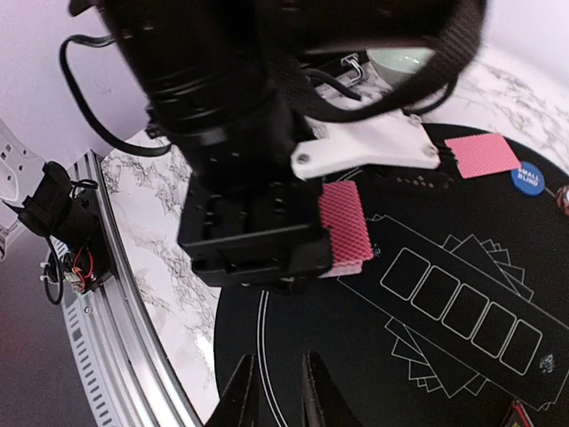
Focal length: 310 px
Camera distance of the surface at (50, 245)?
Looks like 351 millimetres.
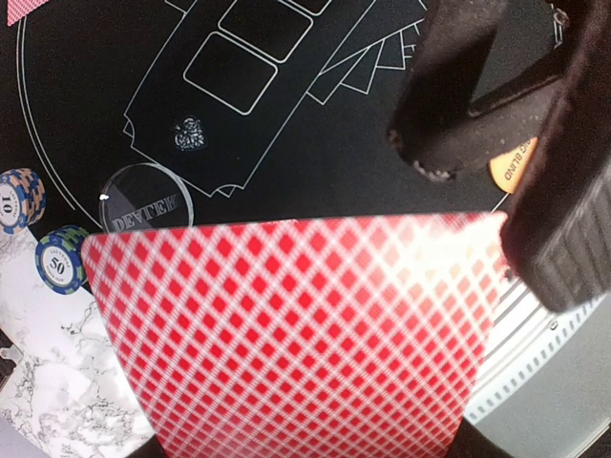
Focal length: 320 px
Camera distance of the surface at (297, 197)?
Looks like 184 millimetres.
